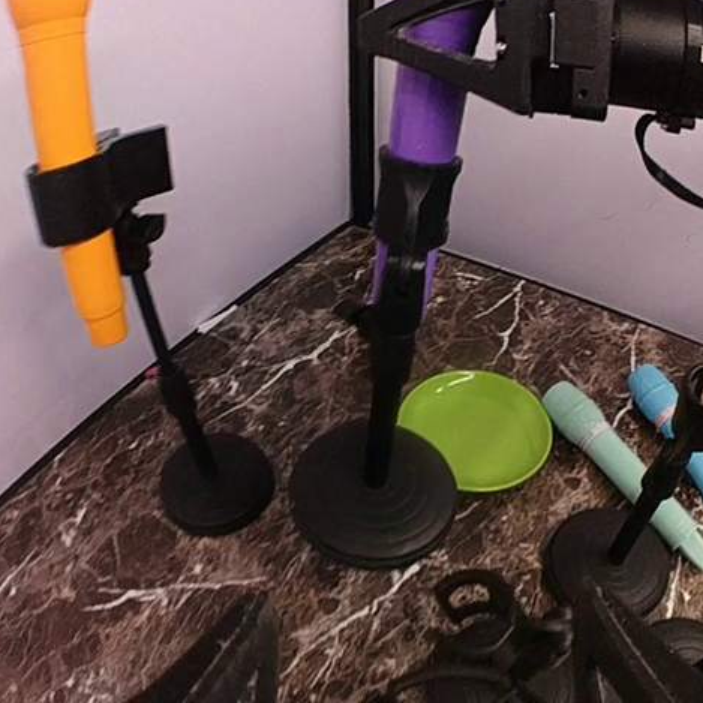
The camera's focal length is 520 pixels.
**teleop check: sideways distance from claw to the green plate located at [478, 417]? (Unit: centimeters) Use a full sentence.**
The arm's lateral step to align the jaws with the green plate located at [478, 417] is 6.0 cm right.

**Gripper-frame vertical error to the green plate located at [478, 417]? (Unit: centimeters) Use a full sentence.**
The up/down offset of the green plate located at [478, 417] from the tool axis, in gripper coordinates, is 18.7 cm down.

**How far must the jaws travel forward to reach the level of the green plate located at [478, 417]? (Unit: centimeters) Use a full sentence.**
In the gripper's forward direction, the gap from the tips to the green plate located at [478, 417] measures 37.7 cm.

